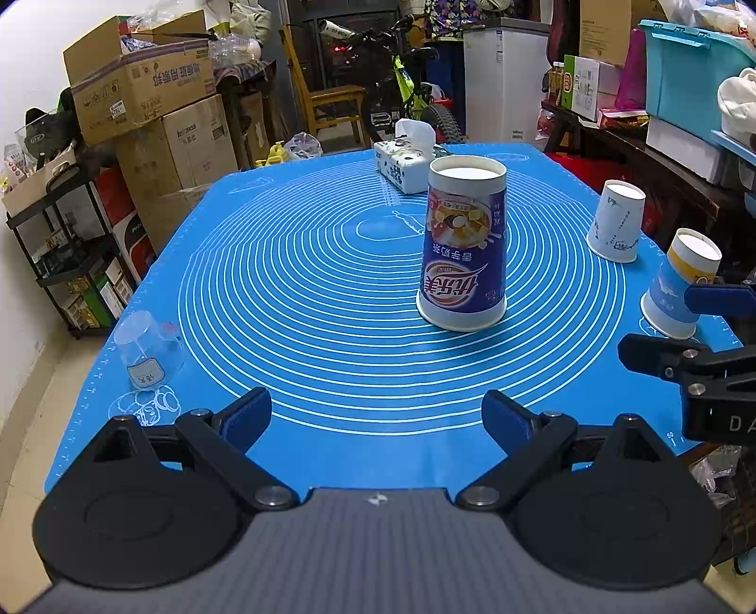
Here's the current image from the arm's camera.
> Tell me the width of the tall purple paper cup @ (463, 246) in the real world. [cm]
about 6 cm
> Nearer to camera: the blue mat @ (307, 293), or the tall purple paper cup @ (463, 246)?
the tall purple paper cup
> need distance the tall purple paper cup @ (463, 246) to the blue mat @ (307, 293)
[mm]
about 163 mm
